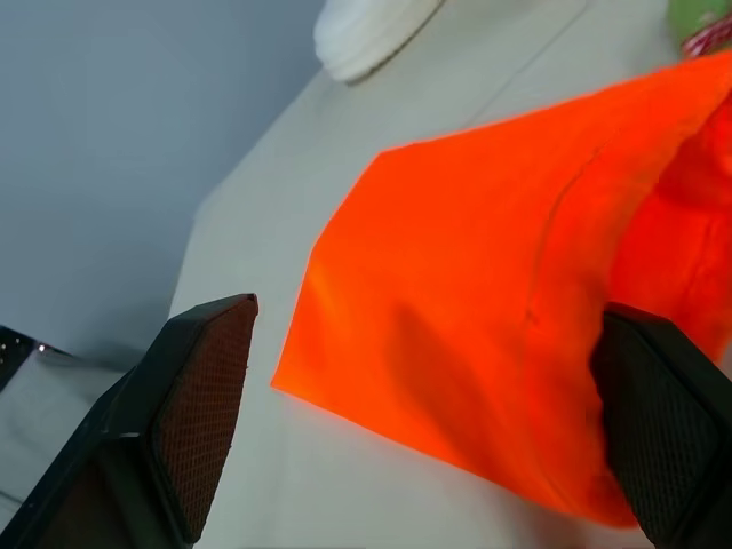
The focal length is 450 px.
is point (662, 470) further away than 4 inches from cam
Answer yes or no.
No.

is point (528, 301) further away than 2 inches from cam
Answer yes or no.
Yes.

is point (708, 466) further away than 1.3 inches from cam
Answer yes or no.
Yes.

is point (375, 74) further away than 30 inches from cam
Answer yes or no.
No.

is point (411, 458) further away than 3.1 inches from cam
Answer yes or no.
Yes.

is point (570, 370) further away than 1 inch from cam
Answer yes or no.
Yes.

